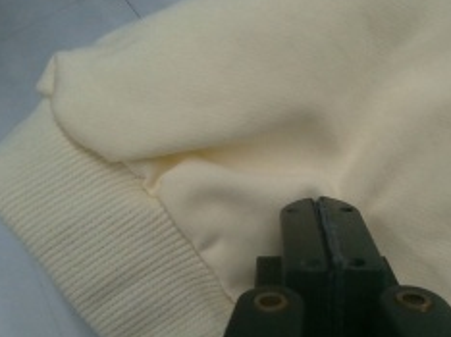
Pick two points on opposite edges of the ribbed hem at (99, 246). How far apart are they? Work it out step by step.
Actual size ≈ 3.4 cm
Edges: (55, 282), (156, 201)
Size in pixels = √((156 - 55)² + (282 - 201)²) = 129 px
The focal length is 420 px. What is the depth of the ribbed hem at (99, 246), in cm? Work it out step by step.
Distance = focal length × actual size / size in pixels = 420 × 3.4 / 129 = 11.1 cm
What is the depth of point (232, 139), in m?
0.13
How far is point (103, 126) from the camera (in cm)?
12.5
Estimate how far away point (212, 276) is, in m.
0.12
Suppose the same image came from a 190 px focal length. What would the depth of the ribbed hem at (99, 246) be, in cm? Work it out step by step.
Distance = focal length × actual size / size in pixels = 190 × 3.4 / 129 = 5.0 cm
